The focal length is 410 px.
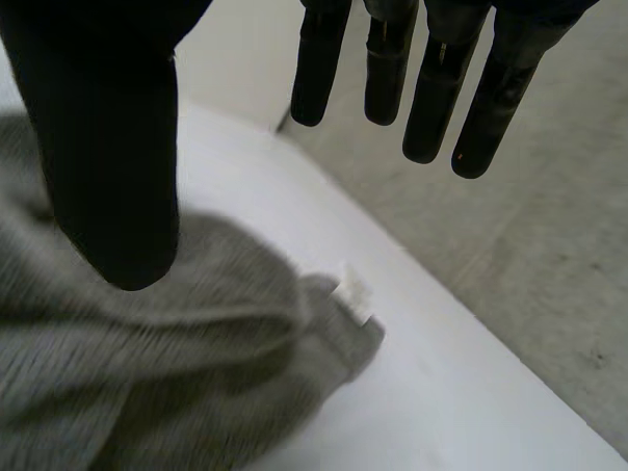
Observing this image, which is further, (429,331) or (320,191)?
(320,191)

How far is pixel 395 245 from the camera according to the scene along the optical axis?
73.5 cm

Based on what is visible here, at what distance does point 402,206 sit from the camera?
0.753m

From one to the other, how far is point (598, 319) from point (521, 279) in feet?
0.352

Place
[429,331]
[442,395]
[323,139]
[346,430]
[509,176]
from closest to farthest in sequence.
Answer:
[346,430]
[442,395]
[429,331]
[509,176]
[323,139]

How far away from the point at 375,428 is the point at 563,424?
325mm

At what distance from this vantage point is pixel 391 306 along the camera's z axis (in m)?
0.512

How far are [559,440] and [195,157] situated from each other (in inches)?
22.60

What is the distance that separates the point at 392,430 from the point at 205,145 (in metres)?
0.499

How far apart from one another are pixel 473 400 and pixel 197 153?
0.478m

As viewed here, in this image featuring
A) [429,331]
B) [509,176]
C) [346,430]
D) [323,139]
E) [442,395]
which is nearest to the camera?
[346,430]

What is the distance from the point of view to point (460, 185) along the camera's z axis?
26.85 inches

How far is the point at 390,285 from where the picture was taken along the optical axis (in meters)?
0.566

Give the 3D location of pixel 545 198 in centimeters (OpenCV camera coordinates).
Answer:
(33.7, -5.5, 59.1)

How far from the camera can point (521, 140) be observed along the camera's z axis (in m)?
0.620

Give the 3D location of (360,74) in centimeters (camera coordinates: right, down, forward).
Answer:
(9.7, -33.7, 85.0)

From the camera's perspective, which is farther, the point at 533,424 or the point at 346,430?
the point at 533,424

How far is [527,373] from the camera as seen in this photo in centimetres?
56.4

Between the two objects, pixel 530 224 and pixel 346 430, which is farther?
pixel 530 224

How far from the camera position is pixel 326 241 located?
0.578m

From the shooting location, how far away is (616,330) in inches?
20.53

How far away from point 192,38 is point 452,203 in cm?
55.3

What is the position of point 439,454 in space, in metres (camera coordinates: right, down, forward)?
(0.100, 0.174, 0.325)
